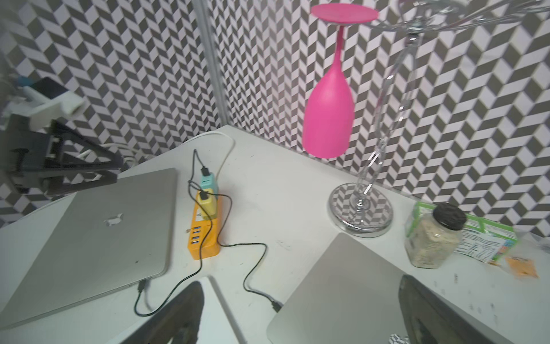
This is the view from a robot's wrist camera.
**Should the jaws be shifted right to match up with the orange power strip located at <199, 224>? Reply YES or NO.**
NO

**Is the orange power strip located at <199, 224> still farther away than 6 inches along the line the tool tip is pointing? Reply YES or NO.**
YES

